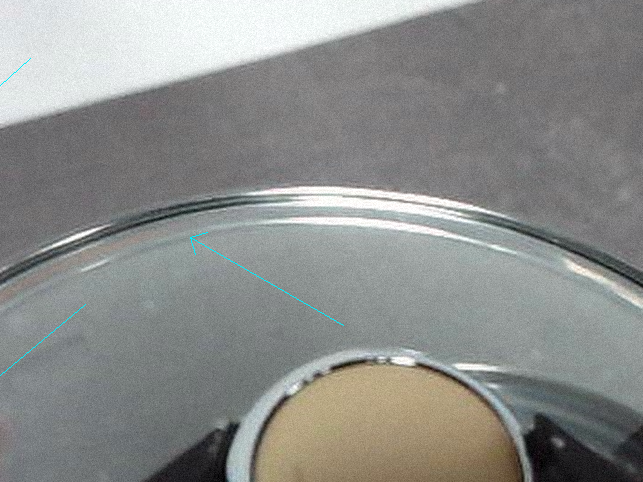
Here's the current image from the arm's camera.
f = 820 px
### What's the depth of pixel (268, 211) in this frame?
21.5 centimetres

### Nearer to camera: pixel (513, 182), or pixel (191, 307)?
pixel (191, 307)

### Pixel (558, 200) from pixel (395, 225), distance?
39.1 centimetres

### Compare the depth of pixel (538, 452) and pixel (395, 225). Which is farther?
pixel (395, 225)

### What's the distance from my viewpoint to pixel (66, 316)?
19.0 centimetres

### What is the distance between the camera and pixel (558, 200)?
57.2 centimetres

